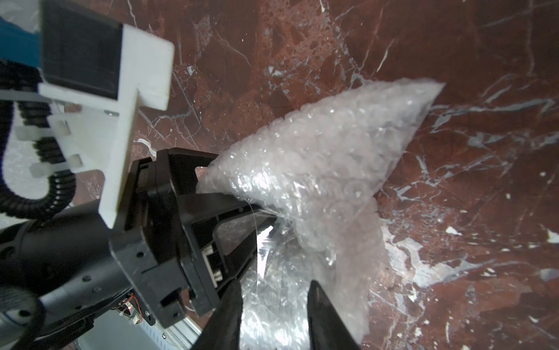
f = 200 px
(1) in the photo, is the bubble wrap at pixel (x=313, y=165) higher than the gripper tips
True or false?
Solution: true
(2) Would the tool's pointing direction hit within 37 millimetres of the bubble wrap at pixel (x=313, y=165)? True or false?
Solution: false
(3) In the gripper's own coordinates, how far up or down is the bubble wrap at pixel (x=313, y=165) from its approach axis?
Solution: 2.2 inches up
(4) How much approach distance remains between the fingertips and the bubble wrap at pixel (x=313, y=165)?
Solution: 0.5 inches
